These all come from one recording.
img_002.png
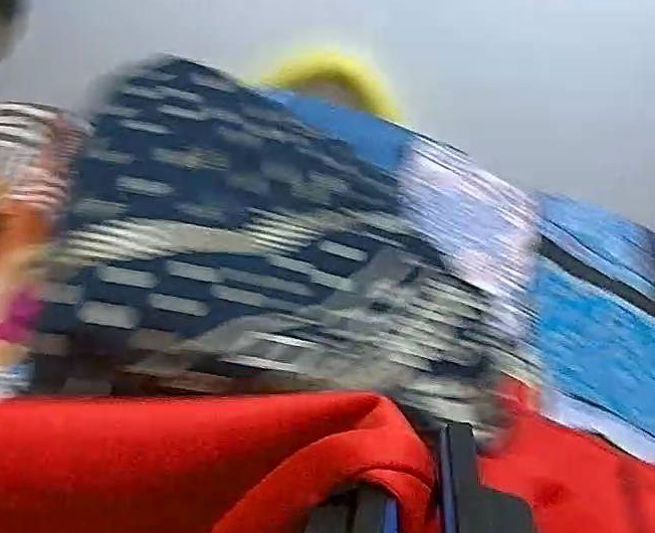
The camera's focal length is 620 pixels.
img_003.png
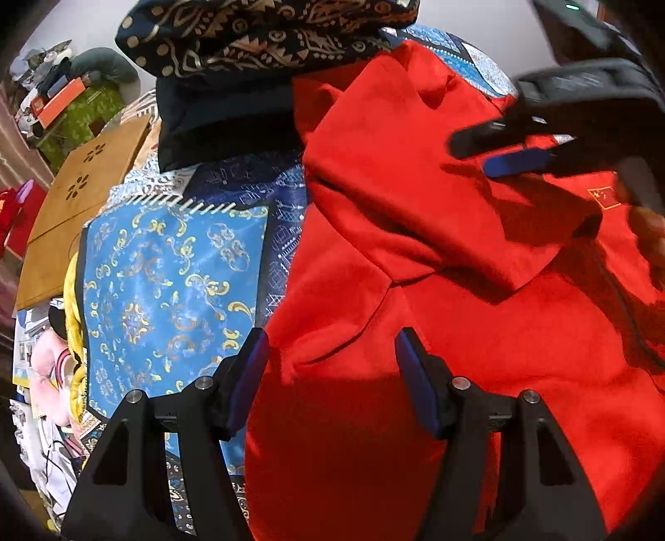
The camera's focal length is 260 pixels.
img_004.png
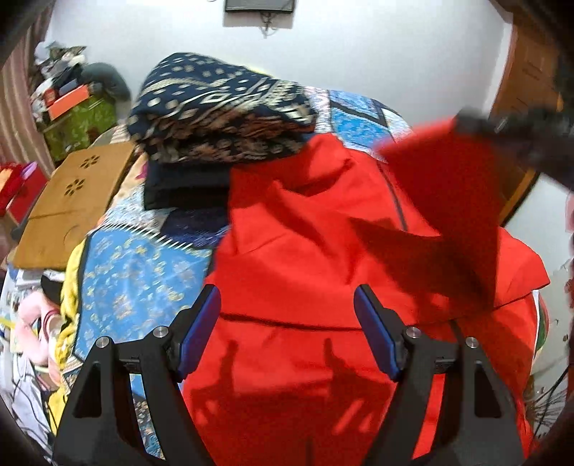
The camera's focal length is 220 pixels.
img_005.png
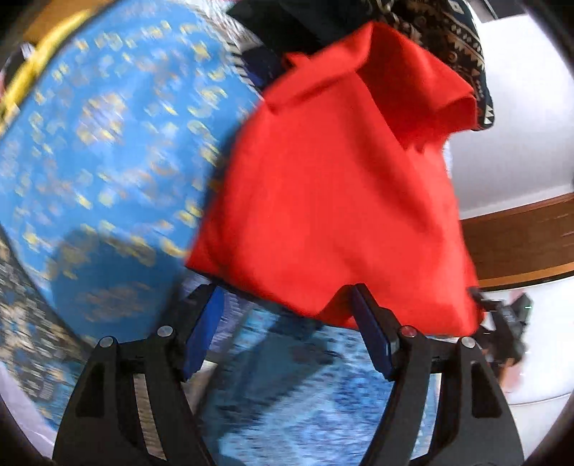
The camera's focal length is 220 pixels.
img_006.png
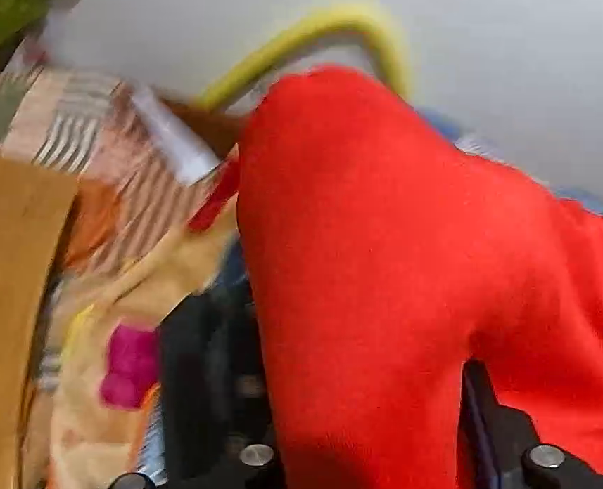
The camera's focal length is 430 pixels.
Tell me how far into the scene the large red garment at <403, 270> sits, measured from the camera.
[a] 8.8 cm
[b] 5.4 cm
a

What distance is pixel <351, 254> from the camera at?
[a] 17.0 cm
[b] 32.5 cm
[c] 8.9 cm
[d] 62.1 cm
c

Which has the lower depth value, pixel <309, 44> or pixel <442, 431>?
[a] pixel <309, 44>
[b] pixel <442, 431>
b

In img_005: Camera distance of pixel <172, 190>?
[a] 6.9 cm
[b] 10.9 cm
b

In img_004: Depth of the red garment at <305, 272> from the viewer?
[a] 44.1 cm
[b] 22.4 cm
b

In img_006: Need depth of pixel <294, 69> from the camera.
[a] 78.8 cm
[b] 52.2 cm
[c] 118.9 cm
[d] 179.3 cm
c

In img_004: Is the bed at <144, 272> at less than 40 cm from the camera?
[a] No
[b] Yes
b

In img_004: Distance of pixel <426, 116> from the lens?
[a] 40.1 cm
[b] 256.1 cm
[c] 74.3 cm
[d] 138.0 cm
d

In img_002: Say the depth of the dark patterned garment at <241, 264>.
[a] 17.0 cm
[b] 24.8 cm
b

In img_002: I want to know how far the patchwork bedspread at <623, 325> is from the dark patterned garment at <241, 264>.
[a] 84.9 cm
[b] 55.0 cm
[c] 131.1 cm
b

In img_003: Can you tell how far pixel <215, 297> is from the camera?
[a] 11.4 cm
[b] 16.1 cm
b

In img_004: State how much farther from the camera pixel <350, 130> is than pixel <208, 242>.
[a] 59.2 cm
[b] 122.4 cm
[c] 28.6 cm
c

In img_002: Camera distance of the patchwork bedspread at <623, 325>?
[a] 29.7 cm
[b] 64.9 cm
b

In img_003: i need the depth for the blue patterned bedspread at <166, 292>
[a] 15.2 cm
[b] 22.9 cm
a

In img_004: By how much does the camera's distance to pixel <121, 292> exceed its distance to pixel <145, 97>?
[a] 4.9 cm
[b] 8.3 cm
a

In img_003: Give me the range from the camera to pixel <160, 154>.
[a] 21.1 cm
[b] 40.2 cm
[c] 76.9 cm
a

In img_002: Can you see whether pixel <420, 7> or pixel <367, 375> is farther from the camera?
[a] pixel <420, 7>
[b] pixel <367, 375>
a

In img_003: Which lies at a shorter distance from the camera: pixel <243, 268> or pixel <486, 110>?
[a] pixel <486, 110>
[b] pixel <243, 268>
b

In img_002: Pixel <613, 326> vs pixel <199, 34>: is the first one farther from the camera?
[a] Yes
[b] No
b

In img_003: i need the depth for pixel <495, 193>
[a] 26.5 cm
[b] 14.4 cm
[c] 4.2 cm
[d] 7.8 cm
b

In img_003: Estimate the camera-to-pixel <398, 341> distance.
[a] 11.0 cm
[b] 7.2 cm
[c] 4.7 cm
a

